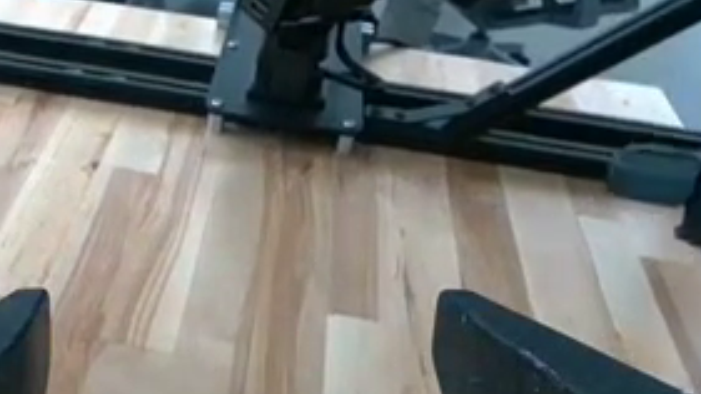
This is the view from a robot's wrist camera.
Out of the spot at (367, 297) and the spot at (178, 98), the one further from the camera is the spot at (178, 98).
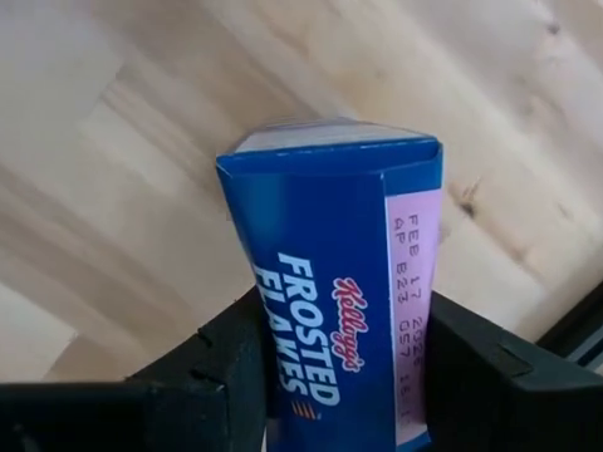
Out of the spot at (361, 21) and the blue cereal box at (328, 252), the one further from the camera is the spot at (361, 21).
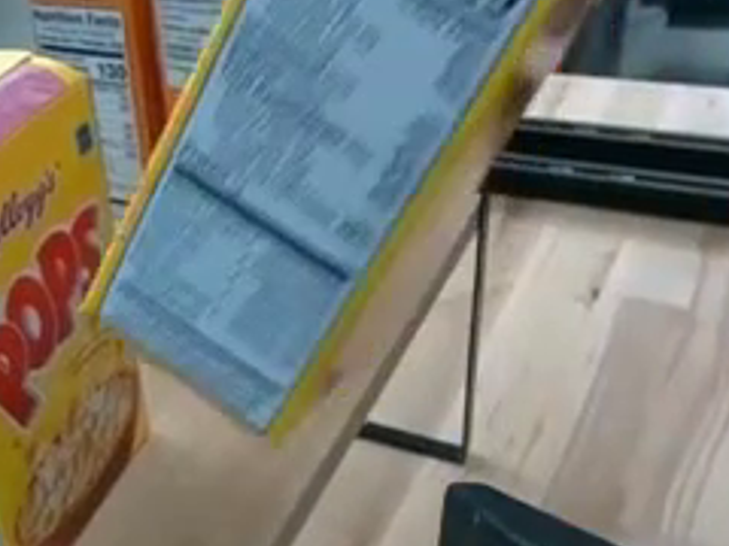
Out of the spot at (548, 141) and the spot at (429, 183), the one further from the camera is the spot at (548, 141).
